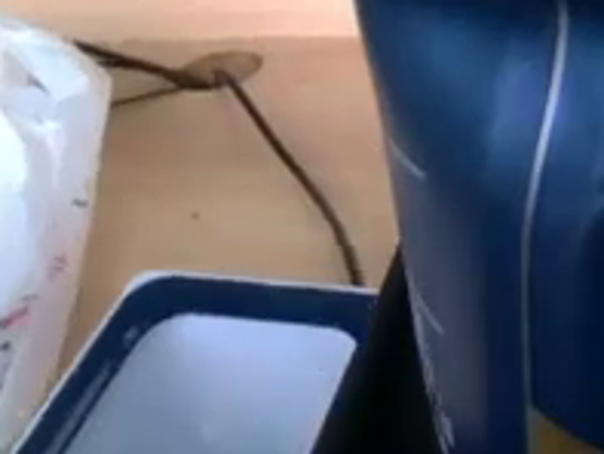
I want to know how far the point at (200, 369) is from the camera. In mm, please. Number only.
264
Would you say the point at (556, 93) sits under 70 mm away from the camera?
yes
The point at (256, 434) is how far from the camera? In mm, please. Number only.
243
